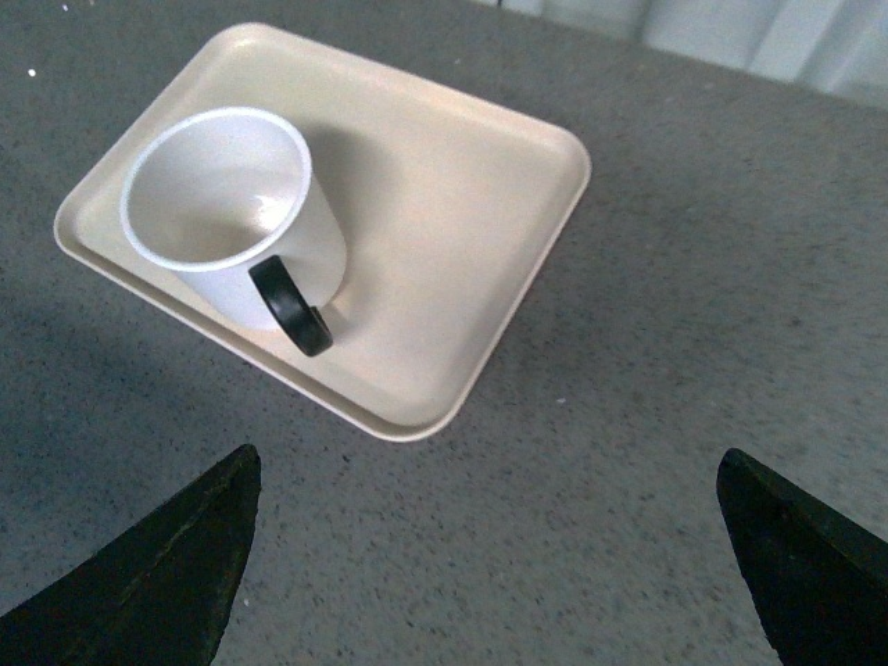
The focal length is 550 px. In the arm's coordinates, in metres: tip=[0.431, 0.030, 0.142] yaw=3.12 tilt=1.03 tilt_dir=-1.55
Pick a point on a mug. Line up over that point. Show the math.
Mug: at (224, 201)
Where the gripper would land: (481, 574)
Error right in the picture ≈ -0.149 m
Error up in the picture ≈ 0.198 m
Picture right, in the arm's axes = (cos(yaw), sin(yaw)) = (cos(3.12), sin(3.12)) = (-1.000, 0.022)
Picture up, in the arm's axes = (-sin(yaw), cos(yaw)) = (-0.022, -1.000)
Move = error right × picture right + error up × picture up = -0.149 × (-1.000, 0.022) + 0.198 × (-0.022, -1.000) = (0.145, -0.201) m
Goal = tip + move = (0.431, 0.030) + (0.145, -0.201) = (0.576, -0.171) m
Length of the move = √(0.145² + (-0.201)²) = 0.248 m
Lined up before moving (within 0.02 m)? 0.248 ≥ 0.02, so no
